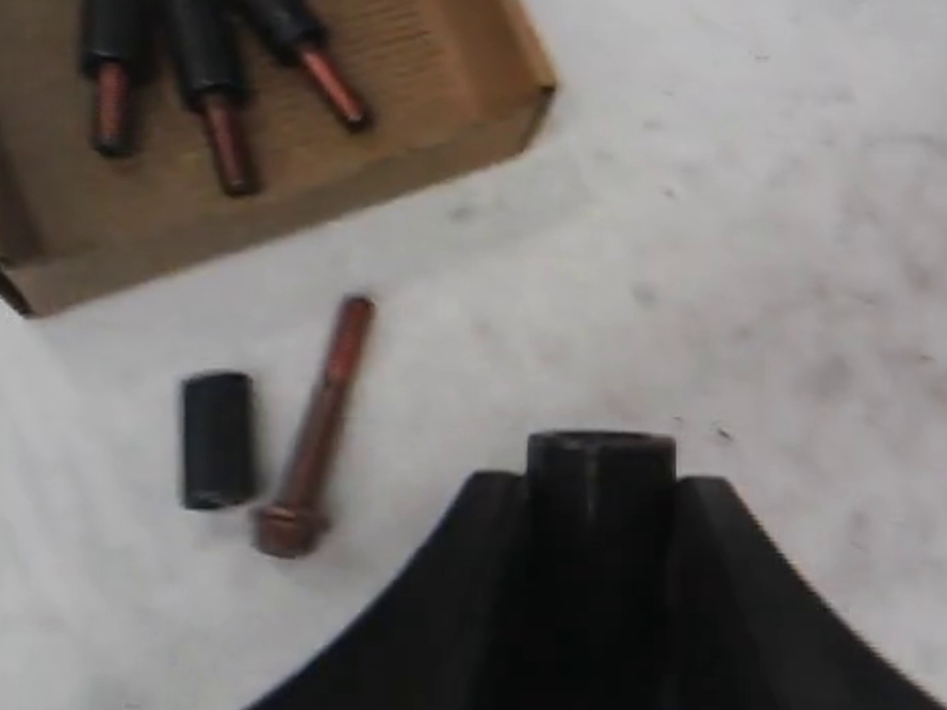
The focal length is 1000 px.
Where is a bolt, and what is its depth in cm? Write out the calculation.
Location: (292, 523)
Edges: (277, 556), (368, 333)
Size in the image = sqrt((368 - 277)**2 + (556 - 333)**2) = 241 px
Physical size ~ 6.6 cm
Depth = focal length * physical size / size in the image = 1000 * 6.6 / 241 = 27.4 cm
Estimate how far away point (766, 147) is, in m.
0.347
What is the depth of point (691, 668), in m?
0.100
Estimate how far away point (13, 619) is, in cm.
24.6
